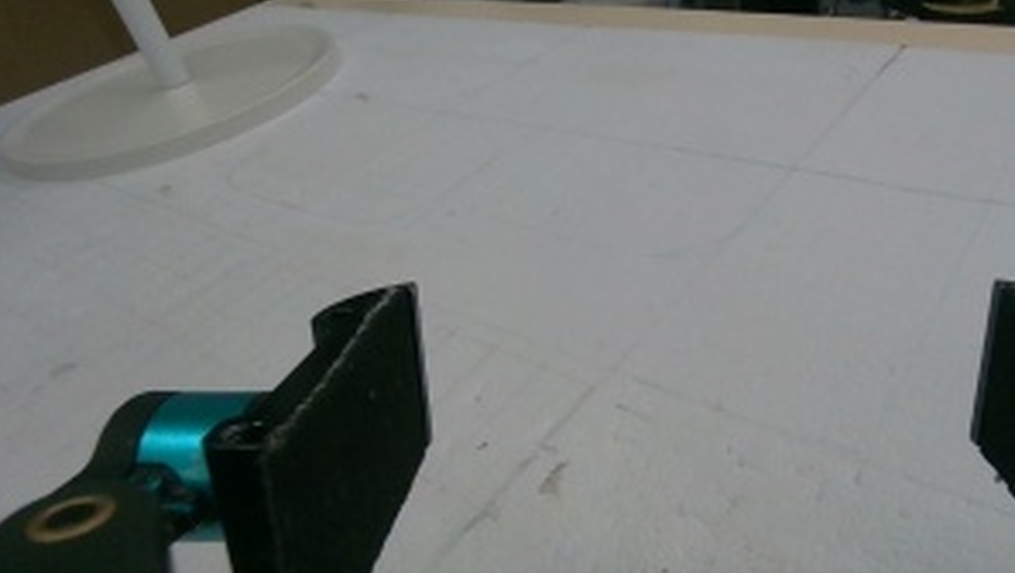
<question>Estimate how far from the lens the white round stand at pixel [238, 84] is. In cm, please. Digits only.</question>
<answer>46.9</answer>
